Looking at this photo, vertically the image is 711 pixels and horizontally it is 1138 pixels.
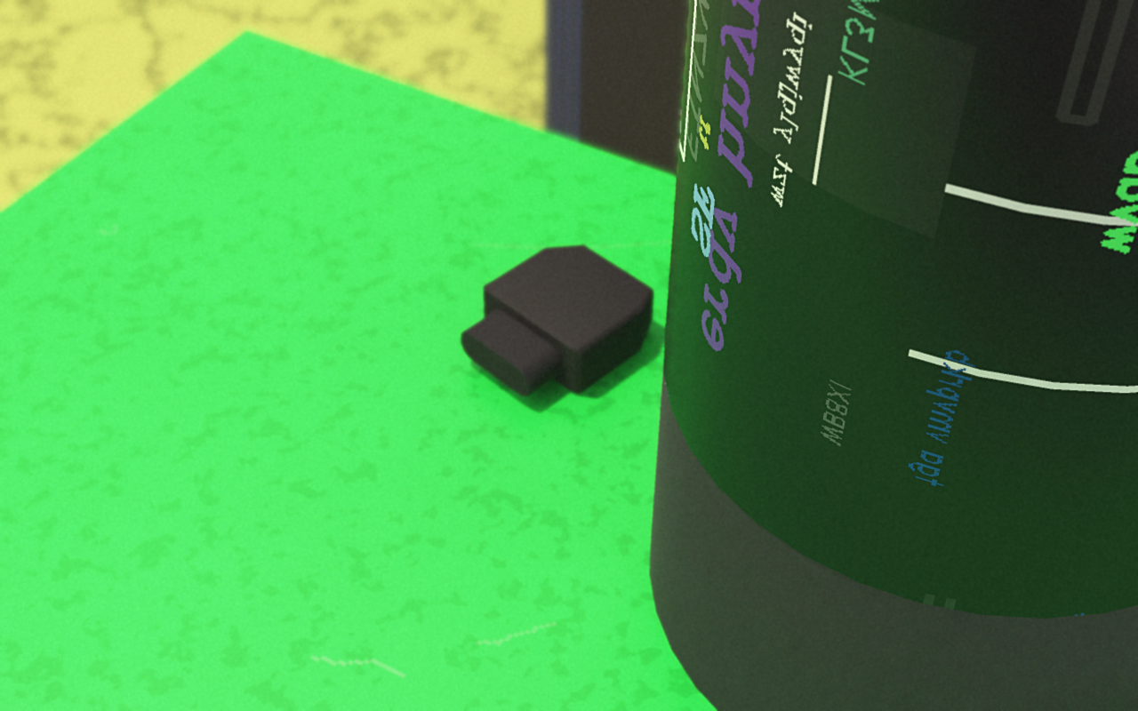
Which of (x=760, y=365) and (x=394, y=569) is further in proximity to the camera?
(x=394, y=569)

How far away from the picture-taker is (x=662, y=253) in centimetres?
27.2

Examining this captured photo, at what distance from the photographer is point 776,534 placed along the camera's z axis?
0.174 meters

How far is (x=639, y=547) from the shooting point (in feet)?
0.735

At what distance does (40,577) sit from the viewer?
8.62 inches

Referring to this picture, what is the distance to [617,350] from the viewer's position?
9.73 inches

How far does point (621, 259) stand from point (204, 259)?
7.2cm

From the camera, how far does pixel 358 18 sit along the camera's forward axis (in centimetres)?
209.1

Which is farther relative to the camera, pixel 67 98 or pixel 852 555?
pixel 67 98

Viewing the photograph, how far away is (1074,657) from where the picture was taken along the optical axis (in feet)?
0.565

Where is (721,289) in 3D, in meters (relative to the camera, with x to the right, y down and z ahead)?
(0.016, -0.007, 0.163)

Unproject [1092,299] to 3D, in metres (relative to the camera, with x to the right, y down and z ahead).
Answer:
(0.045, -0.005, 0.135)

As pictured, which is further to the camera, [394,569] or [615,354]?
[615,354]

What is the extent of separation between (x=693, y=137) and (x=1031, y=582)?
0.191 ft

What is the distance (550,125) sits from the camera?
5.256 feet

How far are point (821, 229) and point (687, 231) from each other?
0.027 meters

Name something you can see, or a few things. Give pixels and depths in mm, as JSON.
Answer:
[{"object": "plug", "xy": [559, 320], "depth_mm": 244}]

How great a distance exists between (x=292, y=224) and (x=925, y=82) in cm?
16.8
